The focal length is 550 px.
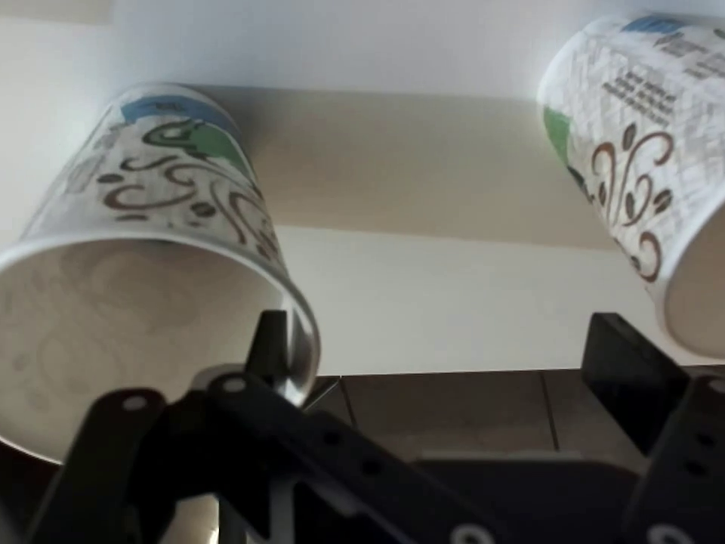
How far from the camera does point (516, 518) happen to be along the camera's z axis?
0.275 ft

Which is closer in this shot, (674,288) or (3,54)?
(674,288)

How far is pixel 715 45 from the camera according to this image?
17.4 cm

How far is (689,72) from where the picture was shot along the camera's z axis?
0.546 feet

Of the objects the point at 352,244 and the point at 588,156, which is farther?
the point at 352,244

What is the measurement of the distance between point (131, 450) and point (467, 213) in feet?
0.664

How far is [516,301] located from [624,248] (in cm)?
13.7

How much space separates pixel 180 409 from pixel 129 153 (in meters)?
0.072

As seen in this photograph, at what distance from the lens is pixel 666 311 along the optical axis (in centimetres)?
15.4

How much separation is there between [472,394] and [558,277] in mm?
1237

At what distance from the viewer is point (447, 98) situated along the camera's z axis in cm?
22.6

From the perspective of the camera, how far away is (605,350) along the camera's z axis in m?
0.152

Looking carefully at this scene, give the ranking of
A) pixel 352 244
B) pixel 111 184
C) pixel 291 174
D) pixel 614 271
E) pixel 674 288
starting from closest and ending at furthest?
pixel 111 184
pixel 674 288
pixel 291 174
pixel 352 244
pixel 614 271

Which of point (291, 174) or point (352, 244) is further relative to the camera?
point (352, 244)

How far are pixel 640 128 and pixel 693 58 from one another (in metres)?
0.027

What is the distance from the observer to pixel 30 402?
144mm

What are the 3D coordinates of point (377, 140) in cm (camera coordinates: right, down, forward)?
(0.6, -5.5, 23.1)

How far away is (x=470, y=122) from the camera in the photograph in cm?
23.4

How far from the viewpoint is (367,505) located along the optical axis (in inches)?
3.00

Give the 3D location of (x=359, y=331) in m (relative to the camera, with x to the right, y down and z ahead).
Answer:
(-0.002, 0.032, 0.300)

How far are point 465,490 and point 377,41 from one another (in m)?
0.168

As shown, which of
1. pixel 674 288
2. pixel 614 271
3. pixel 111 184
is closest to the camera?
pixel 111 184

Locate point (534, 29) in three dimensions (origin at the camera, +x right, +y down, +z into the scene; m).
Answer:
(0.065, -0.092, 0.215)
